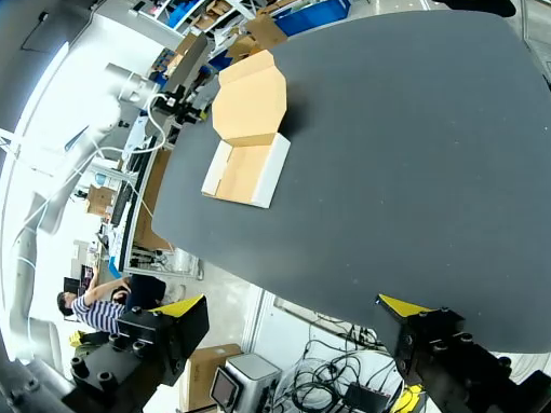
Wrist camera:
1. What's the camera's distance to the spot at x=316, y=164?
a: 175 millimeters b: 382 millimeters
b
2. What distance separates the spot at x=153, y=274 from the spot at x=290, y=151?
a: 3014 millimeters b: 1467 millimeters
b
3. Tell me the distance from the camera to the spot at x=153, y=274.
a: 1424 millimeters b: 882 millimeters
a
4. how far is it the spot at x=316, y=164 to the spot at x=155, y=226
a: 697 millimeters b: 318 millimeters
a
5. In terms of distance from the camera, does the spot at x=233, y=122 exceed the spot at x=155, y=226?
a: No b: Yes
a
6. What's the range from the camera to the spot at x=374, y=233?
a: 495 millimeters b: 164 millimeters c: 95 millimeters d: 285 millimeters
d
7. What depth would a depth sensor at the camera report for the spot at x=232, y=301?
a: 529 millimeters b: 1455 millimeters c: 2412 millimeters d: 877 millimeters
b
